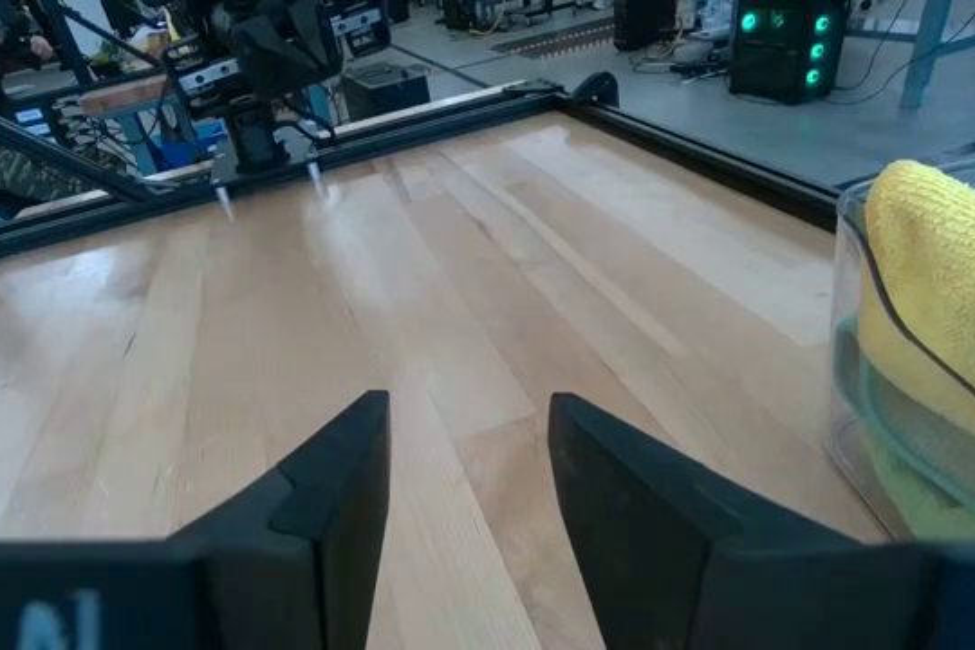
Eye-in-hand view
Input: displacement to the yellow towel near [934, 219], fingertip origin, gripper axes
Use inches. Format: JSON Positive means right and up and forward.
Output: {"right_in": 5.0, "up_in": 1.1, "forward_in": 2.5}
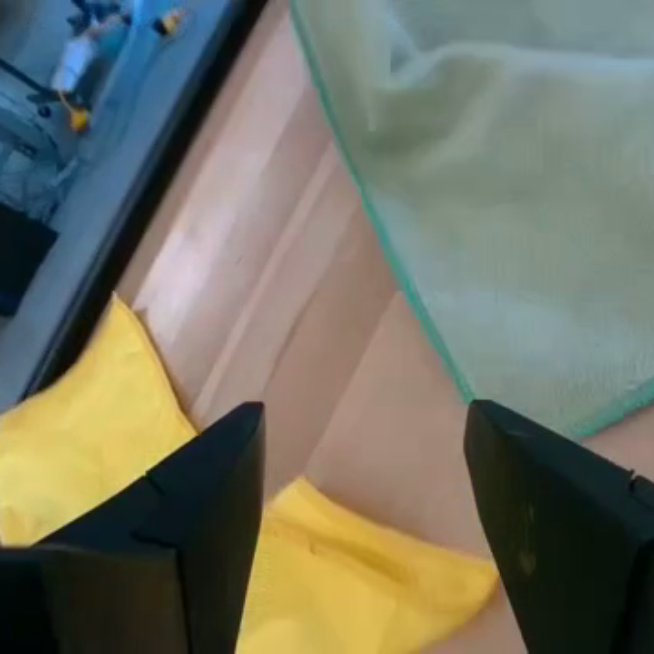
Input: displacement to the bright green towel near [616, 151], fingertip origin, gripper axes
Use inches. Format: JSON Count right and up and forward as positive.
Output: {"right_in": 4.3, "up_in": 1.7, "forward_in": 5.6}
